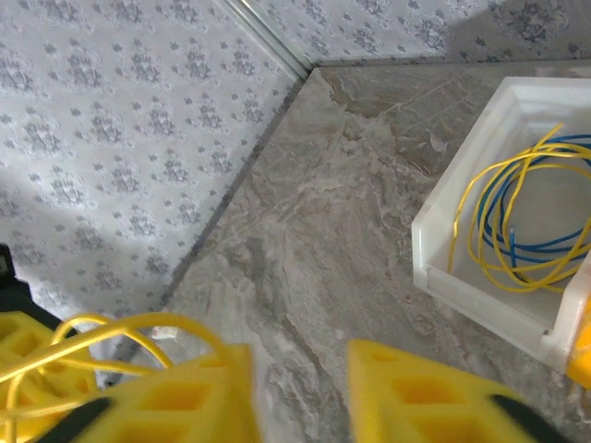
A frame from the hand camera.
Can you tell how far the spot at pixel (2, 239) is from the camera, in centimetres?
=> 54.0
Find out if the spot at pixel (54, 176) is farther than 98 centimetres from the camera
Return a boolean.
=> false
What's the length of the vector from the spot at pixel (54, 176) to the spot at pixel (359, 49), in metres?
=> 0.510
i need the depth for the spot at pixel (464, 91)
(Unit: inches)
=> 16.1
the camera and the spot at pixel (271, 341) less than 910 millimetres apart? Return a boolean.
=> true
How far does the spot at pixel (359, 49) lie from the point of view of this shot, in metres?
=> 0.554
